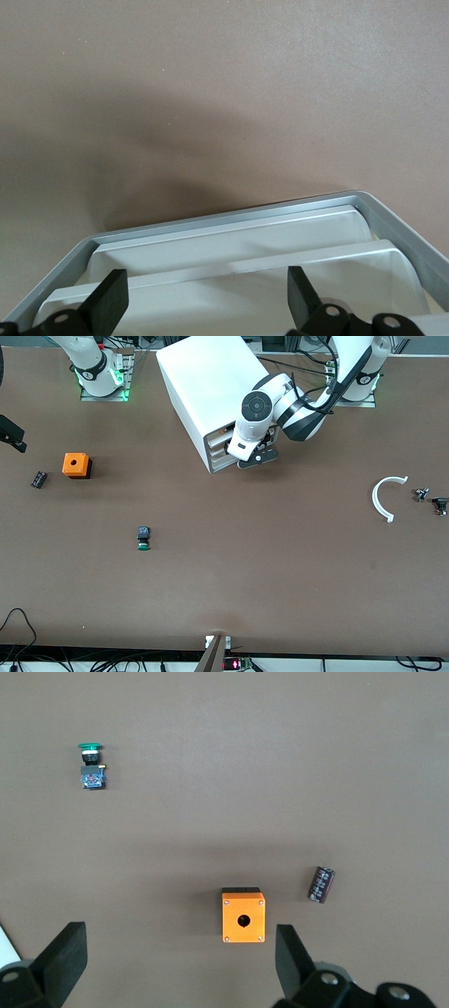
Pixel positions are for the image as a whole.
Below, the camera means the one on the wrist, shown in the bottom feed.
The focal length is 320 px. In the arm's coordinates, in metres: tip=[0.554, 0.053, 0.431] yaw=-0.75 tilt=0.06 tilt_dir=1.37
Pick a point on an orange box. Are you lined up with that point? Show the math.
Orange box: pixel (243, 917)
Spot straight below the gripper: (204, 831)
Error right in the picture: about 0.066 m
Error up in the picture: about -0.147 m
Picture right, in the arm's axes = (cos(yaw), sin(yaw)) = (cos(-0.75), sin(-0.75)) = (0.732, -0.682)
Picture up, in the arm's axes = (-sin(yaw), cos(yaw)) = (0.682, 0.732)
Move = error right * picture right + error up * picture up = 0.066 * (0.732, -0.682) + (-0.147) * (0.682, 0.732) = (-0.052, -0.153) m
Goal = tip + move = (0.554, 0.053) + (-0.052, -0.153) = (0.502, -0.100) m
Length of the move = sqrt((-0.052)^2 + (-0.153)^2) = 0.162 m
Lined up (within 0.02 m)? 0.162 >= 0.02, so no
